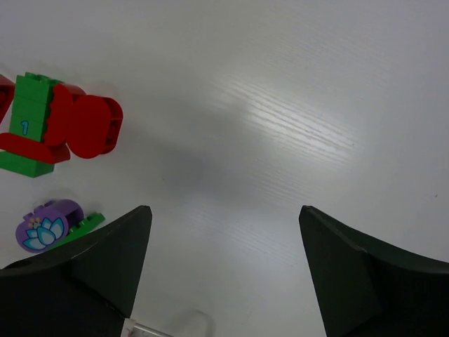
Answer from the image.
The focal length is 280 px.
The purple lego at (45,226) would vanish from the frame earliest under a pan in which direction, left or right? Right.
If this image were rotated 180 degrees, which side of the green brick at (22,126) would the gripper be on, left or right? Left.
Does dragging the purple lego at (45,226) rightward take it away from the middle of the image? No.
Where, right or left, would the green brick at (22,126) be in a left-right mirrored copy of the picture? Right.
